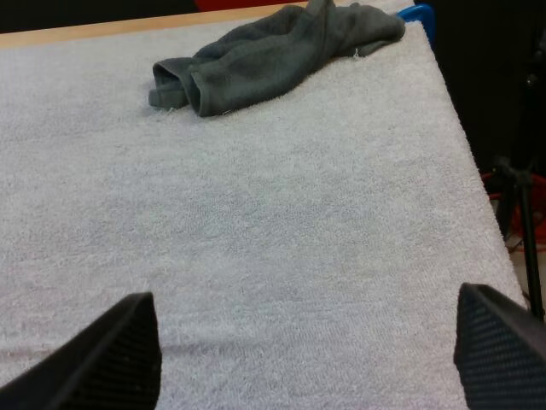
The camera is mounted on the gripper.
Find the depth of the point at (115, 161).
Depth: 0.499 m.
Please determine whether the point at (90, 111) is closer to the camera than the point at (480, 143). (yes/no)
Yes.
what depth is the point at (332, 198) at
It's about 0.434 m away.
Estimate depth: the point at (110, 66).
Roughly 0.614 m.
